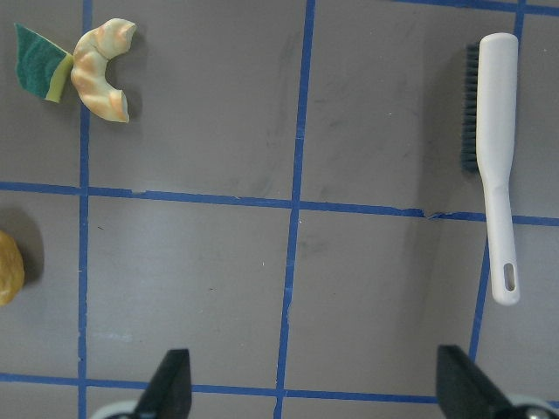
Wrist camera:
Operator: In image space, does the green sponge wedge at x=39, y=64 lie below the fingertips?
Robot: No.
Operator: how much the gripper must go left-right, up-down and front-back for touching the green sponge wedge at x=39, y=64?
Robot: 266 mm to the left, 182 mm up and 277 mm forward.
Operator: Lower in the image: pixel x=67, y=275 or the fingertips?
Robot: The fingertips.
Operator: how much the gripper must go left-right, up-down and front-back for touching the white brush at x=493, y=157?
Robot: 204 mm to the right, 85 mm up and 267 mm forward.
